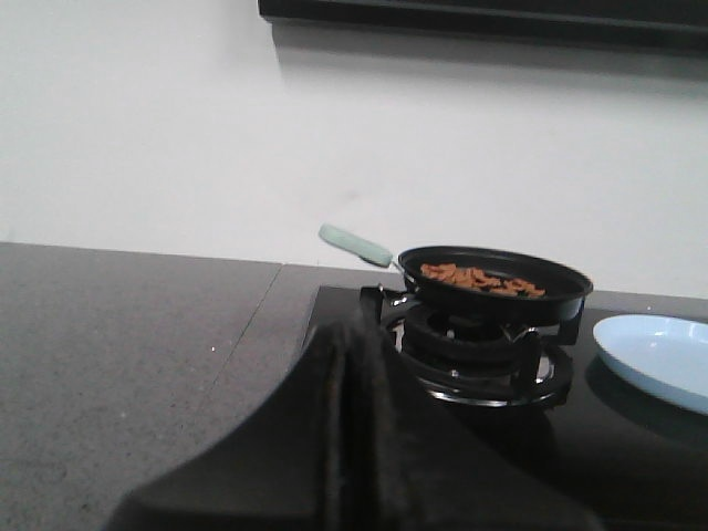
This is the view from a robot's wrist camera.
Operator: Determine the distance from pixel <264, 318> to pixel <502, 346>. Measure in millimetres. A rough figure will do.
Robot: 254
Operator: Check whether the distance from the camera to pixel <502, 346> exceeds 200 mm. Yes or no?
Robot: Yes.
Operator: How far from the camera would you say pixel <355, 115> is (millimetres)? A rough figure will do.
Robot: 731
Operator: How far away does pixel <644, 416> sit from the point where this was shot (millimetres)? A rough figure will do.
Robot: 420
Operator: Quick one: depth of pixel <425, 231> (millimetres)? A rough figure will do.
Robot: 765
Operator: how far apart pixel <136, 309> and pixel <355, 115>
Measure in millimetres. A rough figure will do.
Robot: 368
Operator: What is the depth value of pixel <537, 418> (millimetres)? A rough figure will do.
Robot: 407
Operator: Camera distance of pixel <264, 318> (millimetres)? A rough figure will do.
Robot: 578
